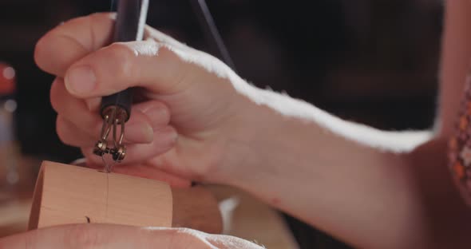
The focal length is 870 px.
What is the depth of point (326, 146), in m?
0.655
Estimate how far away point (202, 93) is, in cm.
53.0
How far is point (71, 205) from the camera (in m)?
0.426
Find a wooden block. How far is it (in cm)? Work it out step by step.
Location: (117, 201)
Edge pixels: (34, 191), (218, 211)
Apparent span = √((218 − 34)² + (211 − 191)²) = 185 px
Physical span ≈ 9.3 cm
Distance = focal length × physical span ÷ apparent span = 870 × 9.3 ÷ 185 = 43.7 cm
